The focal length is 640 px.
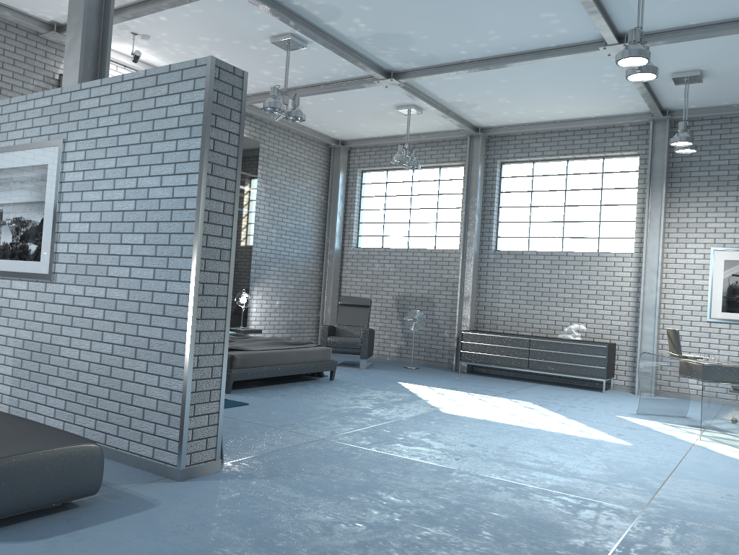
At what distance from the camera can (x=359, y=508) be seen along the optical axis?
3462mm

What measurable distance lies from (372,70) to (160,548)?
20.8ft

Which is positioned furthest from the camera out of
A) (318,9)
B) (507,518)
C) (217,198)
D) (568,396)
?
(568,396)

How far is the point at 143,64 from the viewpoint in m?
8.41

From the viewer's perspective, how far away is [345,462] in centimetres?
438

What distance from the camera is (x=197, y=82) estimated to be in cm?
384

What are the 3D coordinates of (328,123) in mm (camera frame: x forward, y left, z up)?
(10863, 692, 2615)

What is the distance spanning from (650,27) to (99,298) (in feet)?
18.8

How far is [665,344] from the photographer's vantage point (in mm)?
9020

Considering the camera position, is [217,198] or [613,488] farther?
[613,488]

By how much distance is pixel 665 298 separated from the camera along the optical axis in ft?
29.7

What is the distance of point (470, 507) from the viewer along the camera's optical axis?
3.60 meters

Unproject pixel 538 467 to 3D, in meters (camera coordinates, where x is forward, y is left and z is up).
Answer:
(4.58, -1.21, -1.36)

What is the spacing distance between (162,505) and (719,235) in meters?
8.17

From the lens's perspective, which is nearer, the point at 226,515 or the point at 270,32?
the point at 226,515

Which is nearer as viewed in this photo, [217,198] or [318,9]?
[217,198]

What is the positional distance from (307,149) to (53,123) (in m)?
7.15

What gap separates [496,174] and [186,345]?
7.81 m

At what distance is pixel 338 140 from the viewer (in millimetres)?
11989

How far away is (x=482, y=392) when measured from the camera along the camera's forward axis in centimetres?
817

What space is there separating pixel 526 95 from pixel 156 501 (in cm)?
725

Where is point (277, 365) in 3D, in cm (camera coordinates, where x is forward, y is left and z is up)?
(746, 107, -102)

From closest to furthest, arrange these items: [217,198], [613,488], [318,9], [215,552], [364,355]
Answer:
1. [215,552]
2. [217,198]
3. [613,488]
4. [318,9]
5. [364,355]
